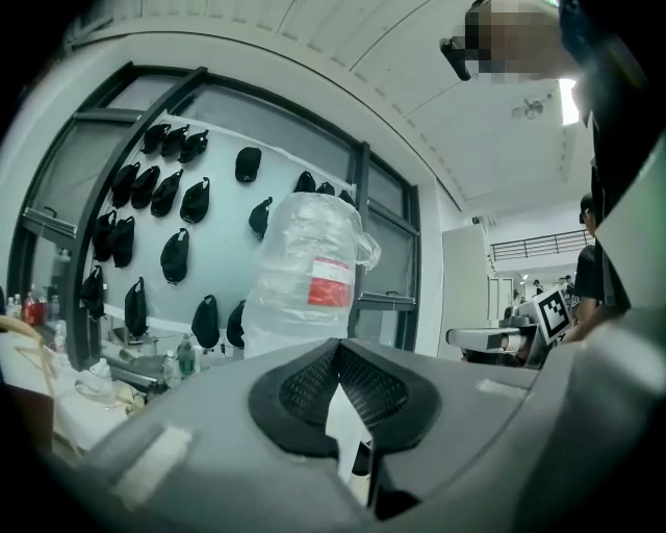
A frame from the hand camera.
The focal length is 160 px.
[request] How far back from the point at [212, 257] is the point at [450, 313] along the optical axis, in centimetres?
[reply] 53.2
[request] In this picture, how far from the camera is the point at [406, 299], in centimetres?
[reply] 143.3
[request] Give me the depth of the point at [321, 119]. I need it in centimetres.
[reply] 110.0
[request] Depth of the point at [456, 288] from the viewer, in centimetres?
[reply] 122.5
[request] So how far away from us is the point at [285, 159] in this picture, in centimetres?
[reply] 94.3
